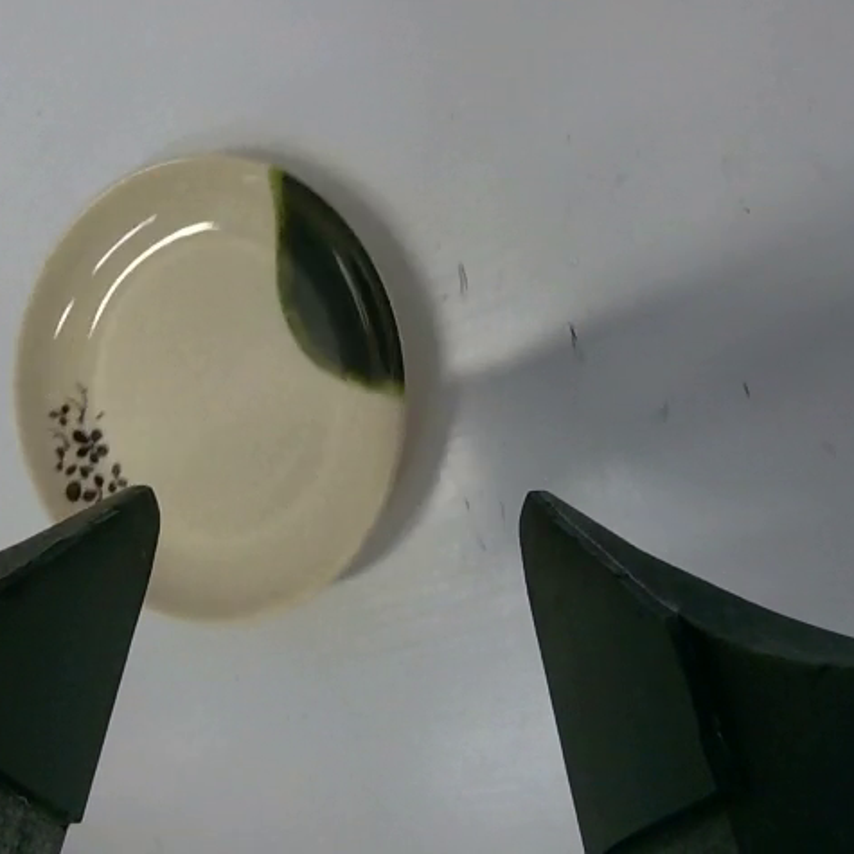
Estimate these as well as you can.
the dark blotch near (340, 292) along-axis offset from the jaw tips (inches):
3.3
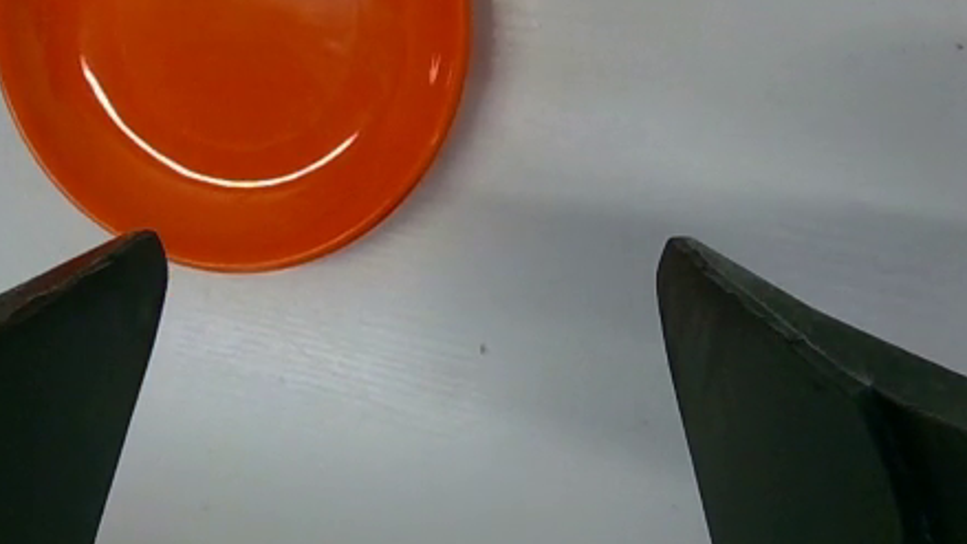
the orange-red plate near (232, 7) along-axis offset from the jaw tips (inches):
4.9
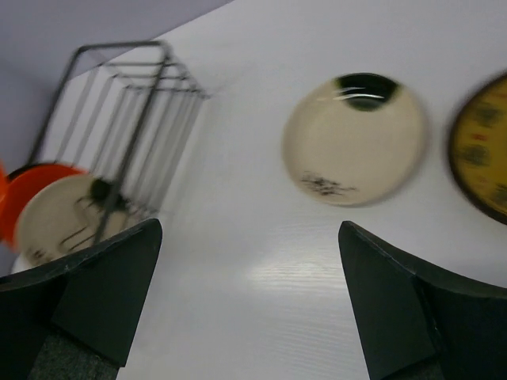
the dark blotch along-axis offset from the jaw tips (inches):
8.8
